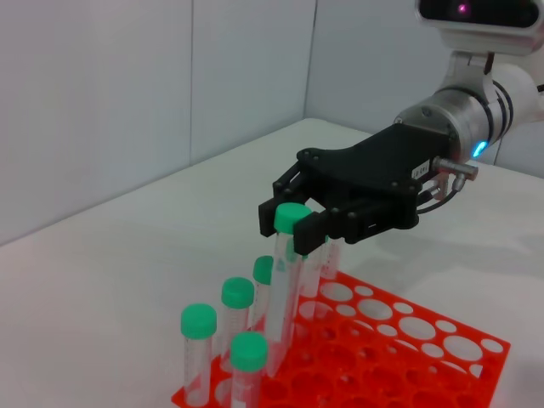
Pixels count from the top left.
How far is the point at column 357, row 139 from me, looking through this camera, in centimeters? approximately 98.2 centimeters
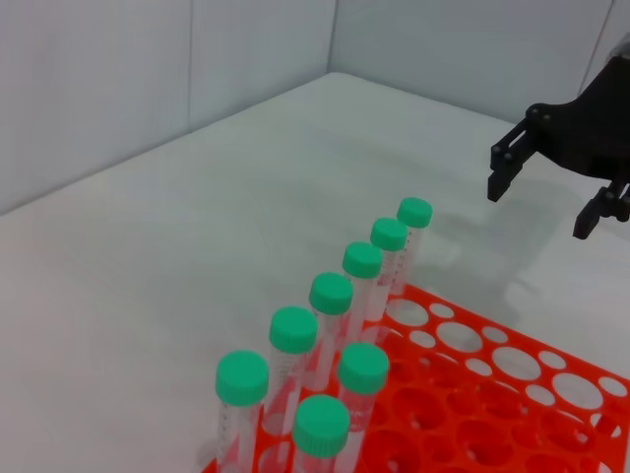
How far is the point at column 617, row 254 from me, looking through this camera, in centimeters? approximately 60.8 centimeters
